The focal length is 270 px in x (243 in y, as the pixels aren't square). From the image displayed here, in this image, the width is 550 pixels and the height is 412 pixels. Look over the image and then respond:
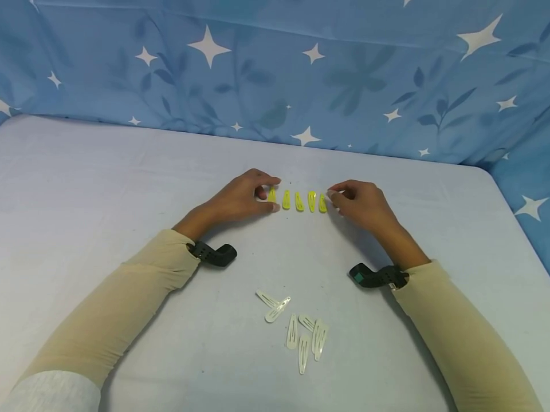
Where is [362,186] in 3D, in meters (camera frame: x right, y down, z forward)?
(0.136, -0.035, 0.431)

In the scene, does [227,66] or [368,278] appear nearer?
[368,278]

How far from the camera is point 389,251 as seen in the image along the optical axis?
374 millimetres

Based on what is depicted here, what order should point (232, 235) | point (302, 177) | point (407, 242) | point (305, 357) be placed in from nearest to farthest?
1. point (305, 357)
2. point (407, 242)
3. point (232, 235)
4. point (302, 177)

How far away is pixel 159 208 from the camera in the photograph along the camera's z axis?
1.427 feet

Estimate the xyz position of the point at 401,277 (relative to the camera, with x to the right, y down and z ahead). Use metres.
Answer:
(0.169, 0.107, 0.371)

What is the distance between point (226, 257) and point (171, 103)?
13.67 inches

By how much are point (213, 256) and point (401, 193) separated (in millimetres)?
386

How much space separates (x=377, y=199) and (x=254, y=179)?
191mm

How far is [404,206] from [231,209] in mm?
333

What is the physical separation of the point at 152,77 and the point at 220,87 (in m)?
0.12

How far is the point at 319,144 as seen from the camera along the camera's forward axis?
0.57m

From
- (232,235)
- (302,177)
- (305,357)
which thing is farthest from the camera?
(302,177)

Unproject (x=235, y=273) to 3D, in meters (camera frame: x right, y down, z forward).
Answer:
(-0.058, 0.110, 0.389)

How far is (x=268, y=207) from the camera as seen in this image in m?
0.44

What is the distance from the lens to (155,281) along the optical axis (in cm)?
31.6

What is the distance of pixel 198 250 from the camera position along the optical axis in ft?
1.19

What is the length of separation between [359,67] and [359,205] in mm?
236

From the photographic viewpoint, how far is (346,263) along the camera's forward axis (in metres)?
0.42

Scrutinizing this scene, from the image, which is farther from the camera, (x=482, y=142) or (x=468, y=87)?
(x=482, y=142)

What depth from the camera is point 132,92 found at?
0.48 meters

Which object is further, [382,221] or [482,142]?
[482,142]

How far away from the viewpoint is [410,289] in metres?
0.34
